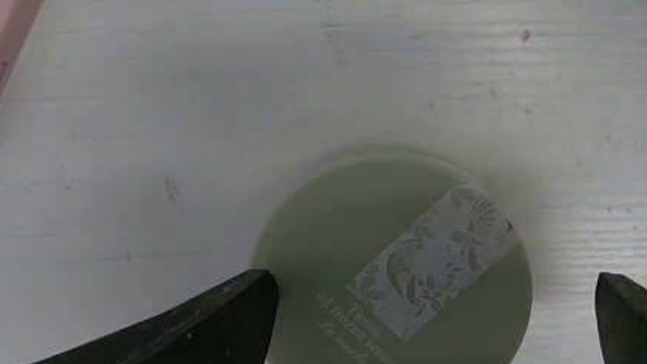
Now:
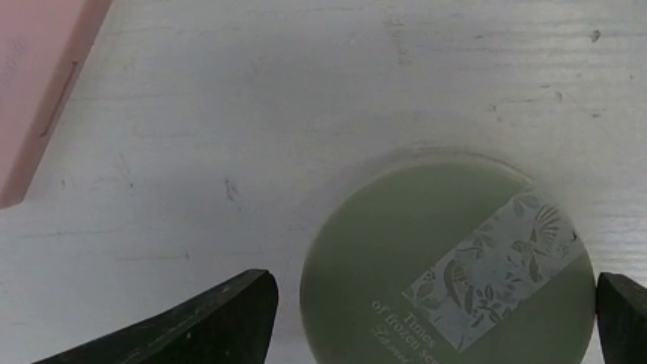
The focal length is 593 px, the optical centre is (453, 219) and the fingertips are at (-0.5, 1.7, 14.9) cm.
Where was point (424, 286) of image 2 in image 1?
[367, 278]
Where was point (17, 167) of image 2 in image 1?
out of view
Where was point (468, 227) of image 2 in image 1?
[408, 220]
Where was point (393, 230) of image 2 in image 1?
[336, 225]
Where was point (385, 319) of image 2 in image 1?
[331, 311]
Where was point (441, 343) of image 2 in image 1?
[386, 333]
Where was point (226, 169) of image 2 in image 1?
[166, 169]
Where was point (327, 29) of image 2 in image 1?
[265, 30]
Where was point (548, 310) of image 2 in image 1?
[487, 298]
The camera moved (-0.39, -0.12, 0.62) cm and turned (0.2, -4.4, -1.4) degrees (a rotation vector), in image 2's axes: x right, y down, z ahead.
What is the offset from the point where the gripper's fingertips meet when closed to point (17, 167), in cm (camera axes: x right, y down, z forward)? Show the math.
In image 1: out of view, so can't triangulate
Estimated depth ≈ 16.6 cm
Right of the camera ≈ -12.4 cm
Down from the camera ≈ -1.5 cm
From the fingertips = (right, down, depth) - fingertips = (-12.4, -1.5, 16.6) - (-0.5, 1.7, 14.9) = (-11.9, -3.2, 1.7) cm
Is that point where the fingertips would close? no
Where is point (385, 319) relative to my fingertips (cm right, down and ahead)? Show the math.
In image 1: (331, 311)
Lens distortion: small, but the point shifts too little to triangulate reliably
Estimated depth ≈ 15.1 cm
Right of the camera = (x - centre x) * depth / focal length = (385 - 453) * 15.1 / 593 = -1.7 cm
Down from the camera = (y - centre y) * depth / focal length = (319 - 219) * 15.1 / 593 = 2.5 cm
From the fingertips = (right, down, depth) - fingertips = (-1.7, 2.5, 15.1) - (-0.5, 1.7, 14.9) = (-1.2, 0.8, 0.2) cm
Is that point where the fingertips would close? yes
